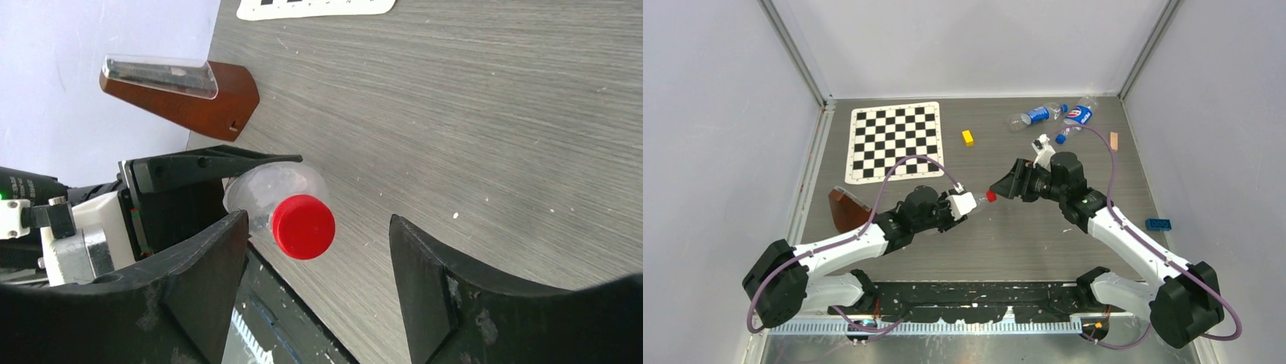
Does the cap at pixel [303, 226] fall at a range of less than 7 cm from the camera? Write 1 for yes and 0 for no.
0
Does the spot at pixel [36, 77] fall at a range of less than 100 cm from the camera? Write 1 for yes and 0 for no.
1
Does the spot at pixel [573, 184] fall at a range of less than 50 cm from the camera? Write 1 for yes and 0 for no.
1
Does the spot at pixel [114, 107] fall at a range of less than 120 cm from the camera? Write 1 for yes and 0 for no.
1
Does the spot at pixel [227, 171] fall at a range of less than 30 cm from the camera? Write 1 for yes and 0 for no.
1
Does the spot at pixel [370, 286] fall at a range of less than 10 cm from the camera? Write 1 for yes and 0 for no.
0
